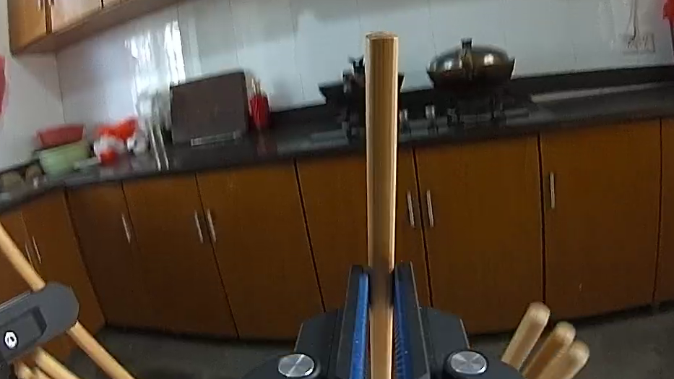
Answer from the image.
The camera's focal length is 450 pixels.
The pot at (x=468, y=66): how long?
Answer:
approx. 29 cm
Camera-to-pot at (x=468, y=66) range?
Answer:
approx. 144 cm
